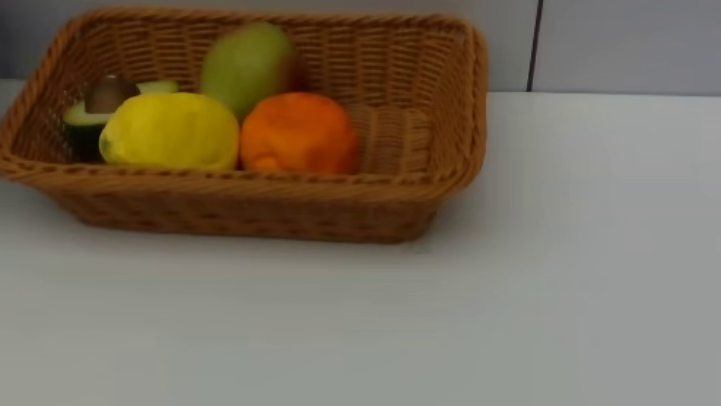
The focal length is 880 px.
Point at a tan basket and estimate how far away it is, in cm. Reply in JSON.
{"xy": [416, 149], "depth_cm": 60.8}
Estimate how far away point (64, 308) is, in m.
0.530
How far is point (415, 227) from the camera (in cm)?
54.2
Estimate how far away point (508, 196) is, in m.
0.594
